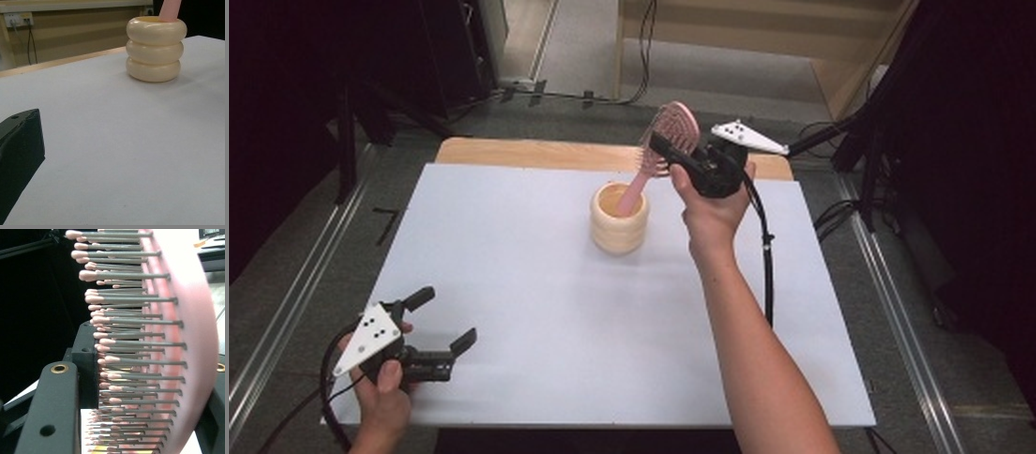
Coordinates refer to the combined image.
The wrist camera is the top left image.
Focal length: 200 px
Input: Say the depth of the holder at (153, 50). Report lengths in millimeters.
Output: 336 millimeters
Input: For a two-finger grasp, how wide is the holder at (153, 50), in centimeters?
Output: 9.9 centimeters
